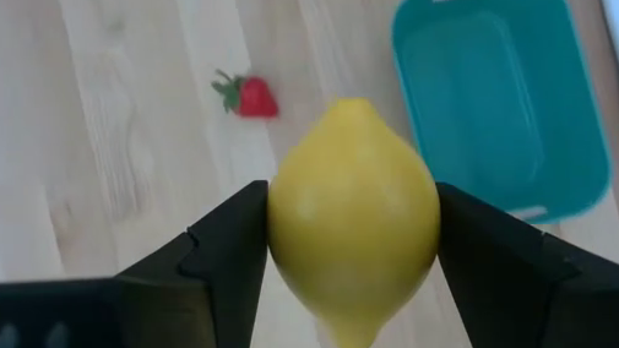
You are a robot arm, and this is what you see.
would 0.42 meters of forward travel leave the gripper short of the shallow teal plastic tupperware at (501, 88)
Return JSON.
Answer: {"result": false}
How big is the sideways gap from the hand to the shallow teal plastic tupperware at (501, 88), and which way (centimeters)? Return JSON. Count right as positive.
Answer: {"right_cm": 12.0}
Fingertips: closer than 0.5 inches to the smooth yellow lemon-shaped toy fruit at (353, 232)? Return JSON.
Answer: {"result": false}
